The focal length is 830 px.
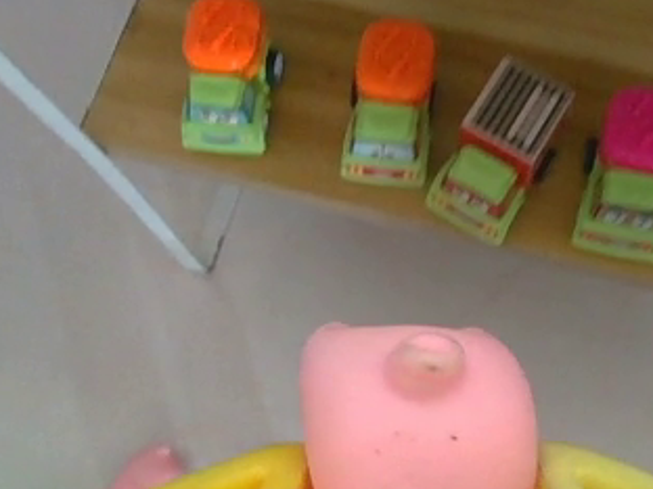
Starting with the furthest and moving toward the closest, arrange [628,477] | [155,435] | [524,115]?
1. [155,435]
2. [524,115]
3. [628,477]

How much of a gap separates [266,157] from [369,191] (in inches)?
1.56

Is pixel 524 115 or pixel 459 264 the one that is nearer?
pixel 524 115

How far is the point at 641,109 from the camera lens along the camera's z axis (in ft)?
0.828

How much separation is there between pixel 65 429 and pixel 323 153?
23.8 cm

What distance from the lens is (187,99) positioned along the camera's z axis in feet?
0.925

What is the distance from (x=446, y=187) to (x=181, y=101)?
0.108m

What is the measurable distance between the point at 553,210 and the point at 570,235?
0.010 meters

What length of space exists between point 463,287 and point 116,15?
0.894ft

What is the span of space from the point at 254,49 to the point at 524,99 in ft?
0.301

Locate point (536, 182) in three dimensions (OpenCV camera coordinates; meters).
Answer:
(0.072, -0.021, 0.276)

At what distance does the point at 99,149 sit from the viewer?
31.1 cm

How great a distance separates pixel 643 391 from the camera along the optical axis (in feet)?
1.356

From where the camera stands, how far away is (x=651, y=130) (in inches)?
9.82

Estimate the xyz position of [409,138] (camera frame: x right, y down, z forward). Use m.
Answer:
(0.027, -0.035, 0.266)

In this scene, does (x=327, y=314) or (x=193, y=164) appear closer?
(x=193, y=164)

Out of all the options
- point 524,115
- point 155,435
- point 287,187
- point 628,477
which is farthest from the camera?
point 155,435

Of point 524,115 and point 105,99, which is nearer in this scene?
point 524,115

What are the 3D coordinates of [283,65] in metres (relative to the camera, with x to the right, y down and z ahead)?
(-0.016, -0.067, 0.307)

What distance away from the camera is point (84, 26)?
0.516 m

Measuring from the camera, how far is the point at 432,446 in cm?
8.1

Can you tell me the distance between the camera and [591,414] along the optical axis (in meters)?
0.414

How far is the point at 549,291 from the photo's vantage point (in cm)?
43.4
